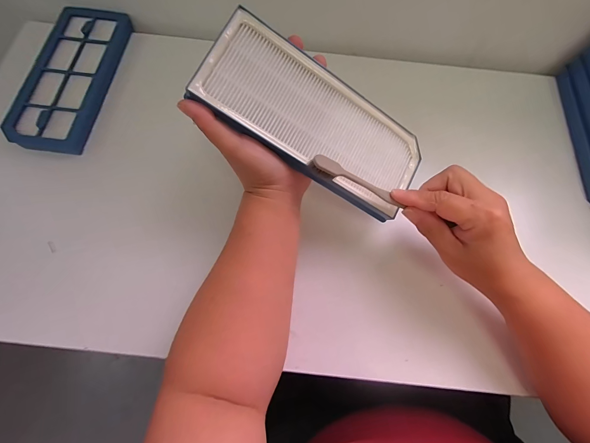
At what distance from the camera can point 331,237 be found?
1.051 ft

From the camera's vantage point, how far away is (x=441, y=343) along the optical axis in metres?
0.285

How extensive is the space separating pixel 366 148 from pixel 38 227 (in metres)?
0.405

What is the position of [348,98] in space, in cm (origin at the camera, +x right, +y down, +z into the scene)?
(5.0, -11.0, 25.8)

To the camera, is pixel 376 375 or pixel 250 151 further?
pixel 376 375

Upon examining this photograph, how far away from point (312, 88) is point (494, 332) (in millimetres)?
295

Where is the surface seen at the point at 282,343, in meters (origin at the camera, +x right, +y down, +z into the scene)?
(-0.009, 0.106, 0.257)

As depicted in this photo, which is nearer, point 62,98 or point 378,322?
point 378,322

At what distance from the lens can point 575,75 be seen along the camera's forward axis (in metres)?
0.353

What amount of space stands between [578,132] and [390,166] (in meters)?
0.280

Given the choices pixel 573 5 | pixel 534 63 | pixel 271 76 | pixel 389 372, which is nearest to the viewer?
pixel 271 76

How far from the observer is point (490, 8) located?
1.078ft

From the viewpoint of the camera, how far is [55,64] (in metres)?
0.378

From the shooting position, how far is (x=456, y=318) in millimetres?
290

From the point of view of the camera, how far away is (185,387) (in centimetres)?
21.1

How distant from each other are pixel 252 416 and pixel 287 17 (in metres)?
0.439

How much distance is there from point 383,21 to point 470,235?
1.003 ft

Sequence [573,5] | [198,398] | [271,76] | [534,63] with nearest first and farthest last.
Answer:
[198,398] < [271,76] < [573,5] < [534,63]

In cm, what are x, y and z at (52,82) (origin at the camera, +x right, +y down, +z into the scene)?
(-29.5, -17.0, 37.3)

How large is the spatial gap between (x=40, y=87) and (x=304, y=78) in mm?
340

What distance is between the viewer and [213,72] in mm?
228

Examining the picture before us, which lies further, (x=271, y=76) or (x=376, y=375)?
(x=376, y=375)

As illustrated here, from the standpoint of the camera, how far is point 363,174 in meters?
0.262
